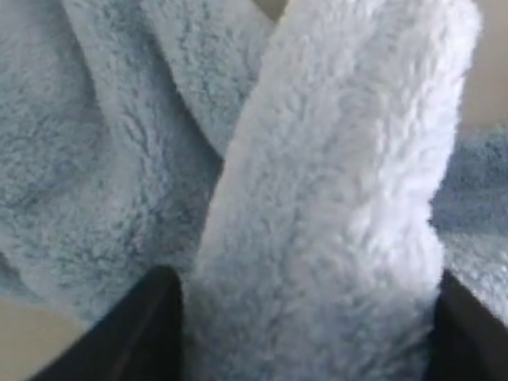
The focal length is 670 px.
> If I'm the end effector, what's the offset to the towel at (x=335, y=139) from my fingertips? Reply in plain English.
Head 0.2 inches to the right, 1.4 inches up and 0.2 inches back.
